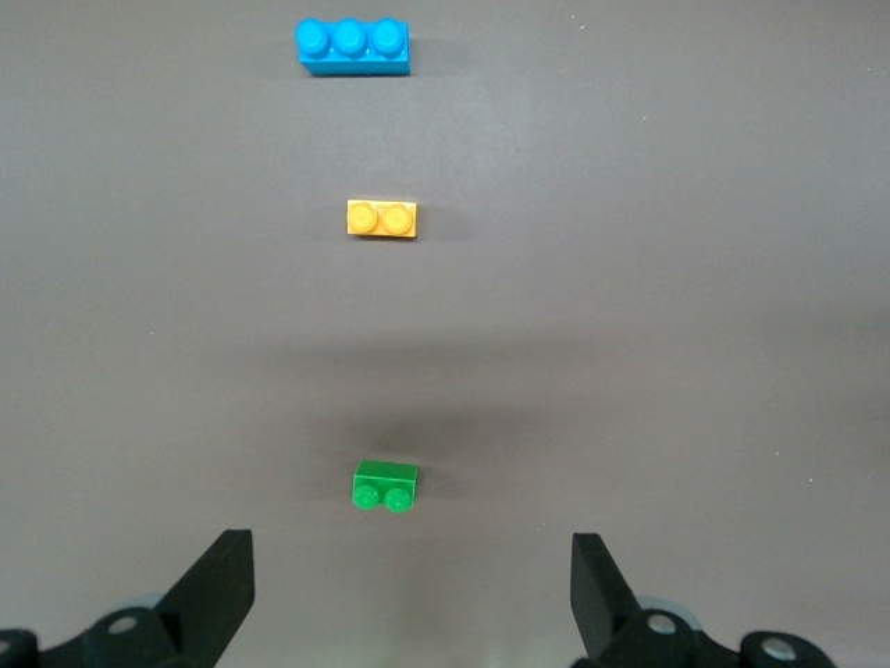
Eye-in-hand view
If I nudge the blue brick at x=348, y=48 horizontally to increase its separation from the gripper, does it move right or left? left
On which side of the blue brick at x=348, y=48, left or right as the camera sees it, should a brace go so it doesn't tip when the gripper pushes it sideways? left
